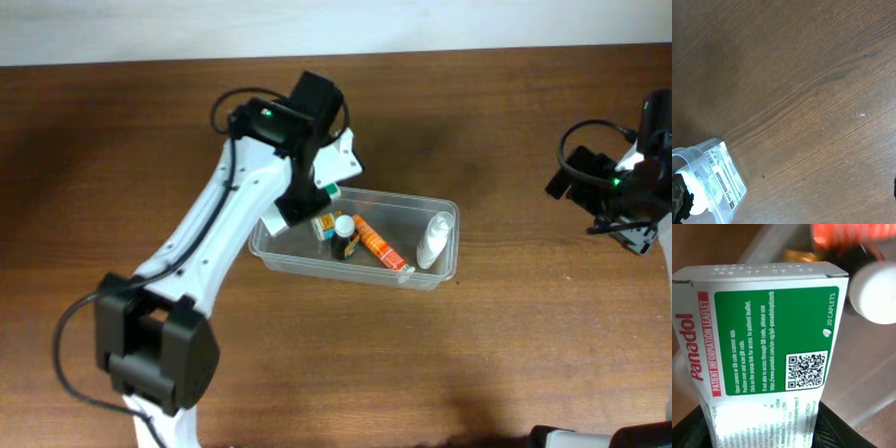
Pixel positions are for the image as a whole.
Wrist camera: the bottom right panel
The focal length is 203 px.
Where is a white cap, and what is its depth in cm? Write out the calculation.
Position in the image: (886, 292)
Opposite edges: (886, 261), (886, 323)
Size in the image = 323 - 261 = 62 px
True size: about 3.0 cm
Distance from the camera = focal length * true size / size in the image = 203 * 3.0 / 62 = 9.8 cm
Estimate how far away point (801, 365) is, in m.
0.066
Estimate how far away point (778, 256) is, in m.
0.207
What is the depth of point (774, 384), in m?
0.068
